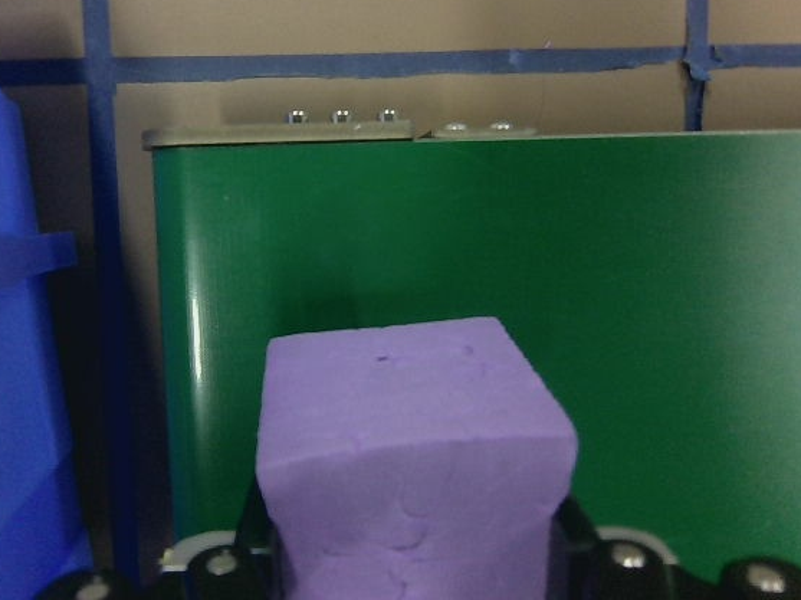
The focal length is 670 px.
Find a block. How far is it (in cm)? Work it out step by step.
Pixel: (419, 449)
Endpoints: (258, 458), (574, 458)
Size in pixels = 574 - 258 = 316 px
Actual size ≈ 5.5 cm
Distance from the camera = focal length * actual size / size in pixels = 670 * 5.5 / 316 = 11.7 cm
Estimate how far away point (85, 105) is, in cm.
25.5
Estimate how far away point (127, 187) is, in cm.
25.9
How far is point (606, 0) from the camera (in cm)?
26.5
